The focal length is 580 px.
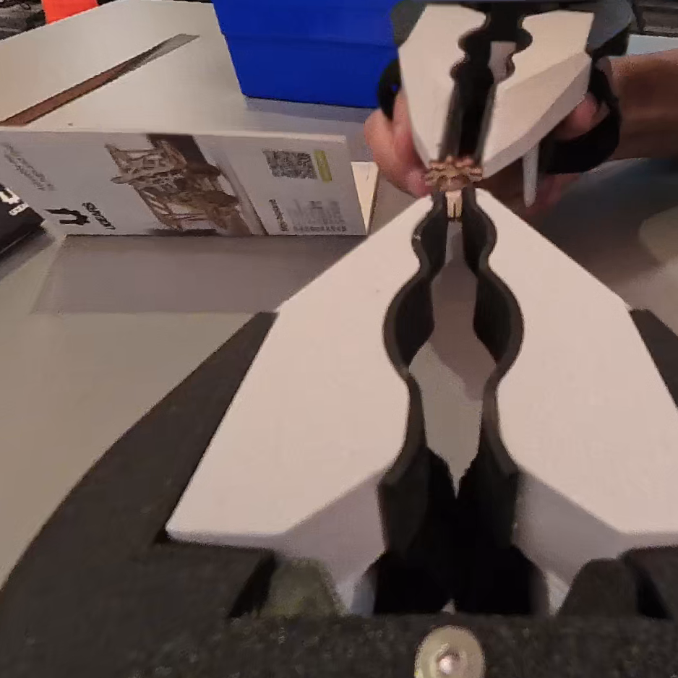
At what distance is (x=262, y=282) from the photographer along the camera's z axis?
302mm

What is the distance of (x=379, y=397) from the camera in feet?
0.272

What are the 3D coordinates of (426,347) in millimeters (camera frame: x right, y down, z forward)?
(39, 2, 256)

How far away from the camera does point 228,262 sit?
317 mm

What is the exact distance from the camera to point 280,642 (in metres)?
0.057

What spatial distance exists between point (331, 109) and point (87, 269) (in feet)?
0.769

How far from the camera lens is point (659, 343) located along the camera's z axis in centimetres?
8.3

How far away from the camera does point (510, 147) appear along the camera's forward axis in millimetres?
149

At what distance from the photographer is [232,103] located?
48.0 centimetres

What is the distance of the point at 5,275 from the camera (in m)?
0.326

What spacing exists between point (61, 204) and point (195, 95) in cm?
22.9

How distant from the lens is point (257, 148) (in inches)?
9.80

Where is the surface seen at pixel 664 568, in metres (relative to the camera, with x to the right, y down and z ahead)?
(0.034, 0.024, 0.059)

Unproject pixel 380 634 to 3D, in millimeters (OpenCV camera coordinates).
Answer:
(4, 26, 56)
